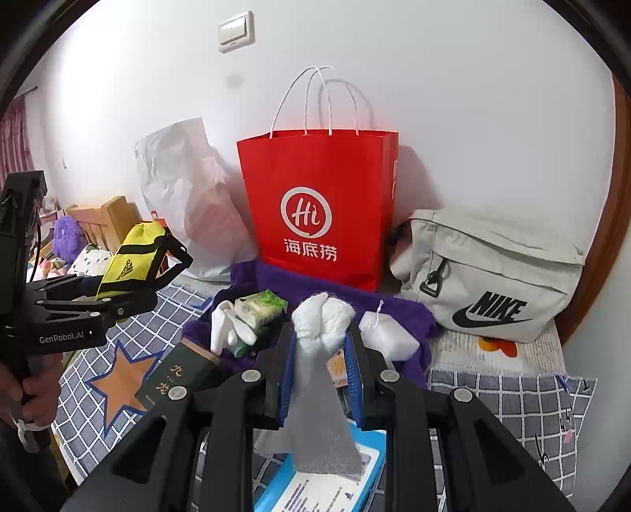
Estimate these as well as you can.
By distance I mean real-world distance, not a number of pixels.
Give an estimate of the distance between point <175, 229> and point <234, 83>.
32.3 cm

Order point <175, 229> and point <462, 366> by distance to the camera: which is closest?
point <462, 366>

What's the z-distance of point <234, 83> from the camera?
37.1 cm

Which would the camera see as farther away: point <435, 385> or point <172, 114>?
point <172, 114>

